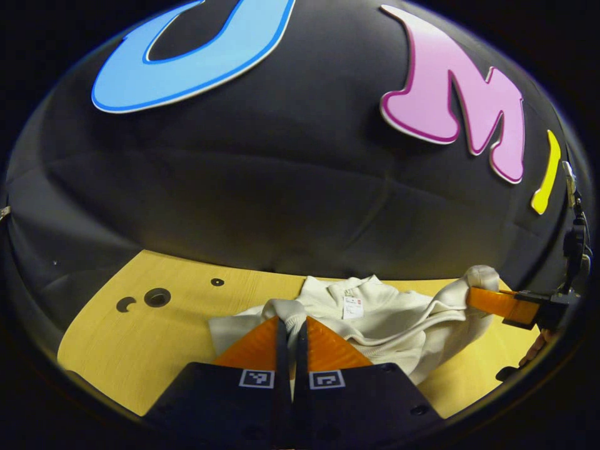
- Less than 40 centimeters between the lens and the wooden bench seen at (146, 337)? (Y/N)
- Y
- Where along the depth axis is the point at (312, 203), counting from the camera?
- about 24.9 centimeters
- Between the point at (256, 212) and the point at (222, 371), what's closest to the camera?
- the point at (222, 371)
